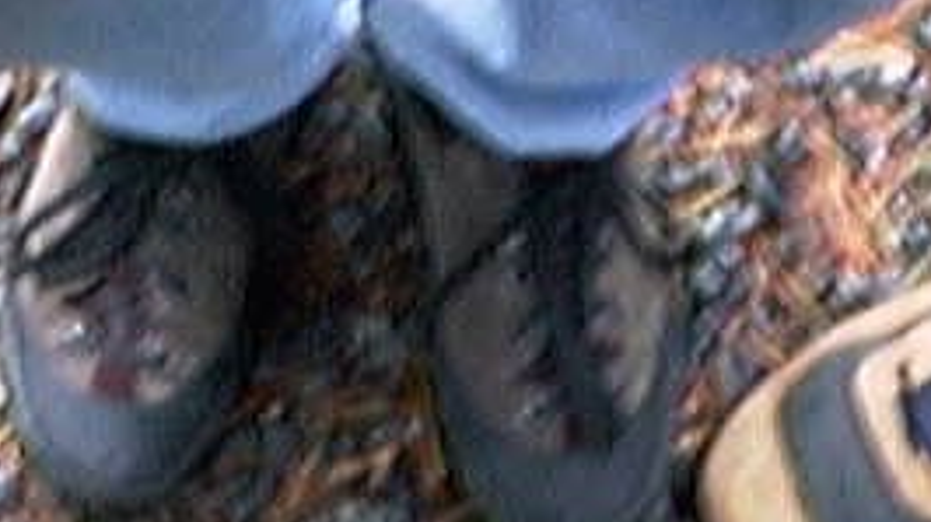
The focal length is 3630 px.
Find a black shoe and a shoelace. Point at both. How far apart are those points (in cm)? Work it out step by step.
Black shoe: pixel (551, 334), depth ≈ 157.5 cm
Shoelace: pixel (568, 282), depth ≈ 157.2 cm
Offset in the image plane ≈ 2.4 cm
Depth offset = 157.5 - 157.2 = 0.3 cm
Distance = √(offset in the image plane² + depth offset²) = √(2.4² + 0.3²) = 2.4 cm
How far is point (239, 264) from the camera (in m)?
1.606
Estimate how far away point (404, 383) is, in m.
1.643
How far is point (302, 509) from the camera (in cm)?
163.5
